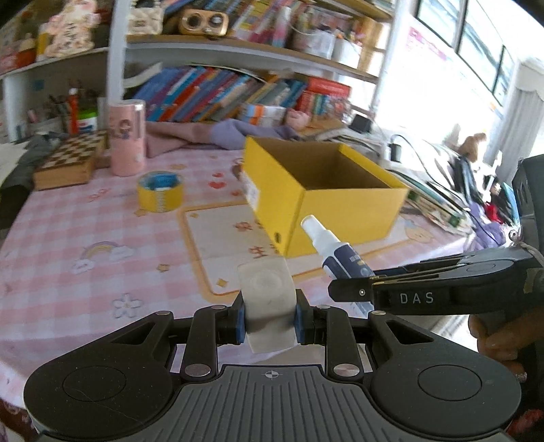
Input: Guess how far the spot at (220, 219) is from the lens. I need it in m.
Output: I'd estimate 0.435 m.
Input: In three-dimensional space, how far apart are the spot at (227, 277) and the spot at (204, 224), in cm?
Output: I get 12.2 cm.
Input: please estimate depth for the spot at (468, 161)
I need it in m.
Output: 1.568 m.
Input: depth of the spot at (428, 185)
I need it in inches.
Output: The depth is 27.6 in.
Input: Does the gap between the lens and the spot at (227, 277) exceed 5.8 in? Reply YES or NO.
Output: YES
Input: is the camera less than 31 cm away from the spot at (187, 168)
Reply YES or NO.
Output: NO
